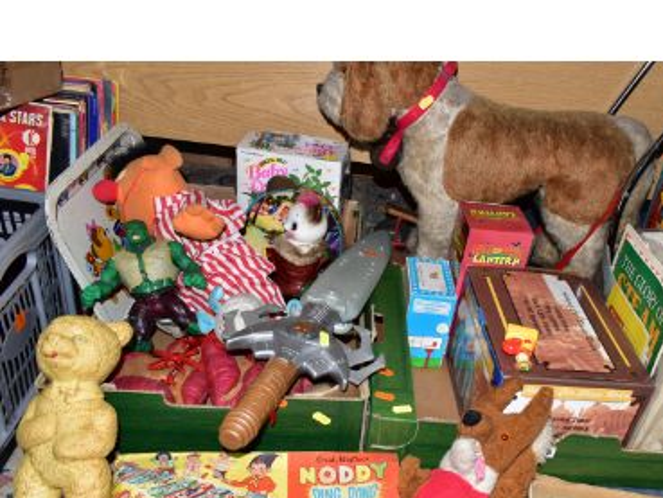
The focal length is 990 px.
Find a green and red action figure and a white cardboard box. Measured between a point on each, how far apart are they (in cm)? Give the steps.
Green and red action figure: at (148, 283), depth ≈ 121.9 cm
White cardboard box: at (293, 164), depth ≈ 140.3 cm
Difference in the image plane ≈ 23.6 cm
Depth difference = 140.3 - 121.9 = 18.4 cm
Straight-line distance = sqrt(difference in the image plane^2 + depth difference^2) = sqrt(23.6^2 + 18.4^2) = 29.9 cm
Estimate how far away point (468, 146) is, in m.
1.332
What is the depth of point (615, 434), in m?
1.226
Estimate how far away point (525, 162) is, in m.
1.346
